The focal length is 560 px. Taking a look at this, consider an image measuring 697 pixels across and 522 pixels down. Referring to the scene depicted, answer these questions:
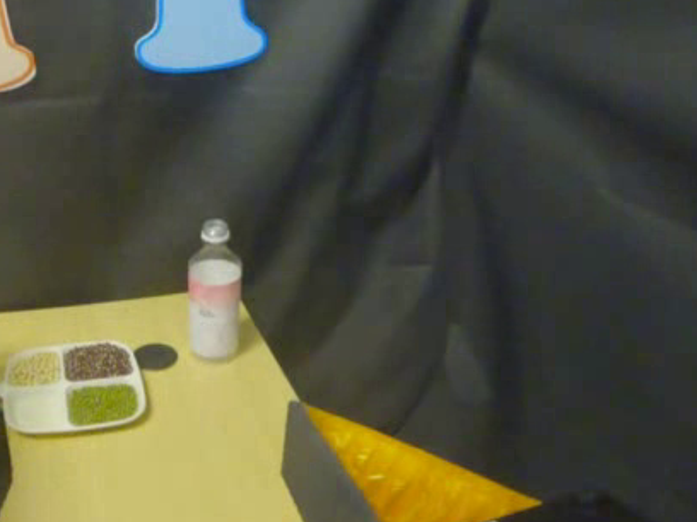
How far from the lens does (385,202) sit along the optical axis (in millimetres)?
881

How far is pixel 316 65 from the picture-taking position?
671 mm

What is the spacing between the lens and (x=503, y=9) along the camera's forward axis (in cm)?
71.2

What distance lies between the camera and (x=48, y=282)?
2.242 feet

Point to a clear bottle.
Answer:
[216,292]

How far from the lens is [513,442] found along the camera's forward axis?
2.942 ft

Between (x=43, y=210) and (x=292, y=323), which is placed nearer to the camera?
(x=43, y=210)

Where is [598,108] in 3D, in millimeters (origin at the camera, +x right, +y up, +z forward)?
(343, 198, 643)

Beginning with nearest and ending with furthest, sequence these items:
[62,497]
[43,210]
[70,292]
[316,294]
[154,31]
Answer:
[62,497], [154,31], [43,210], [70,292], [316,294]

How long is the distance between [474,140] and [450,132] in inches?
1.69

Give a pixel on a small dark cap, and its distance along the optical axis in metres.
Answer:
[158,353], 0.663 metres

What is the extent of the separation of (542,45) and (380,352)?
2.139 ft

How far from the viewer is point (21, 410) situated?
0.52m

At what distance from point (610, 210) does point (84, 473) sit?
70.0 centimetres

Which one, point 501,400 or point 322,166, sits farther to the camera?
point 501,400

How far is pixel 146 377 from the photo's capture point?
62.2 centimetres

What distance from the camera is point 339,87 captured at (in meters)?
0.70

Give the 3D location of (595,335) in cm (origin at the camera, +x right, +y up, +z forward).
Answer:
(36.1, -12.5, 72.3)

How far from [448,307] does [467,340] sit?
0.08 meters
